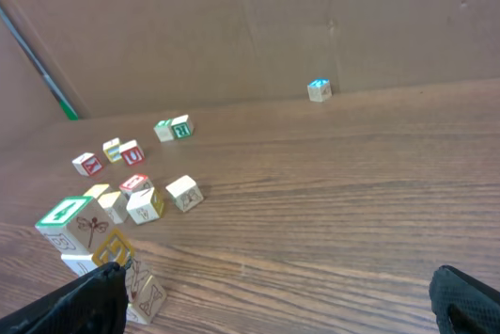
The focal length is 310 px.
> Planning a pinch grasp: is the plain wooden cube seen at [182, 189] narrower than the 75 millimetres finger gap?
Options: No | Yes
Yes
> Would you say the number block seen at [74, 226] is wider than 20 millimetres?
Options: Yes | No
Yes
